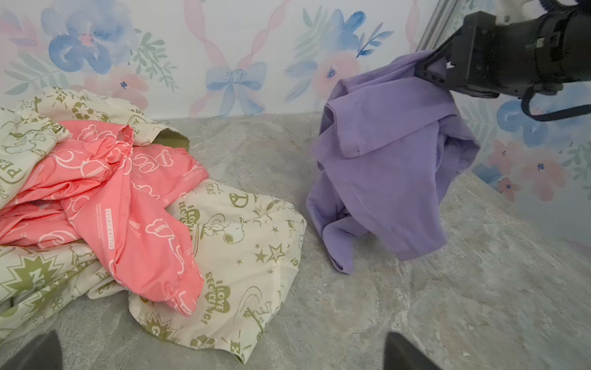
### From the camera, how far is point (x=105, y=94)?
22.2 in

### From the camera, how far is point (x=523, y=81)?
13.9 in

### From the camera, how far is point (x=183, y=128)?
24.4 in

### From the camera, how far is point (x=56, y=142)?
12.5 in

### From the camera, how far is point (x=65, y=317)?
12.1 in

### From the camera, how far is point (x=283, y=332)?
15.3 in

